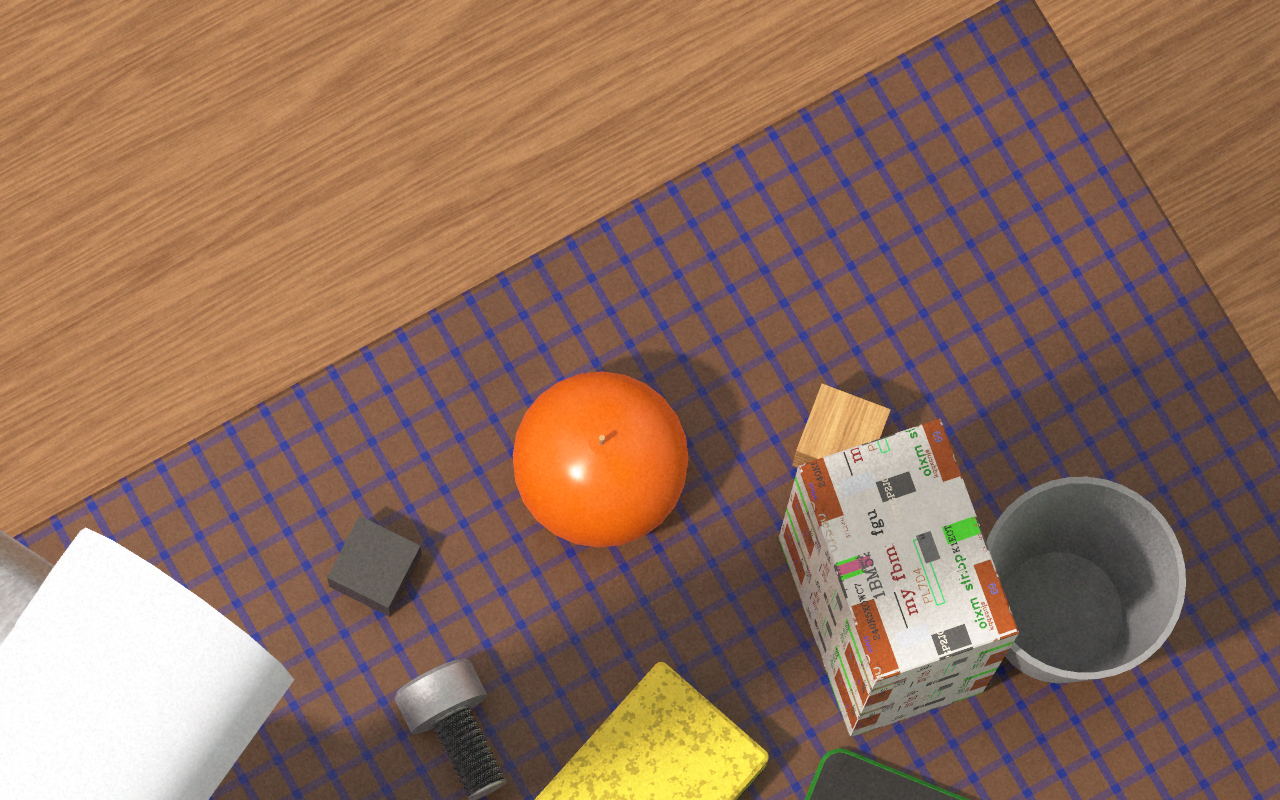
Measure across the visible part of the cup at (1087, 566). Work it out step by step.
Real size ≈ 9.1 cm
Edge pixels: (1072, 477), (1106, 676)
Size in the image = √((1106 − 1072)² + (676 − 477)²) = 202 px
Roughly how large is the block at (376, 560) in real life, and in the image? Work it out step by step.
Real size ≈ 3.5 cm
Edge pixels: (357, 600), (391, 532)
Size in the image = √((391 − 357)² + (600 − 532)²) = 76 px
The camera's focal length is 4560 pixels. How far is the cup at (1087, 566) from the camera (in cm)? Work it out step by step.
Depth = focal length × real size ÷ size in the image = 4560 × 9.1 ÷ 202 = 205.4 cm
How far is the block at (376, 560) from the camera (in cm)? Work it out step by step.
Depth = focal length × real size ÷ size in the image = 4560 × 3.5 ÷ 76 = 210.0 cm
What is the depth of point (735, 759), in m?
2.03
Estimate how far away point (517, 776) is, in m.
2.06
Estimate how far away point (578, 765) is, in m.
2.03
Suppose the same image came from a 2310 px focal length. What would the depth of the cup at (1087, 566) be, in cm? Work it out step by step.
Depth = focal length × real size ÷ size in the image = 2310 × 9.1 ÷ 202 = 104.1 cm
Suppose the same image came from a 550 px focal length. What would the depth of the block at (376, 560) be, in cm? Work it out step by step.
Depth = focal length × real size ÷ size in the image = 550 × 3.5 ÷ 76 = 25.3 cm
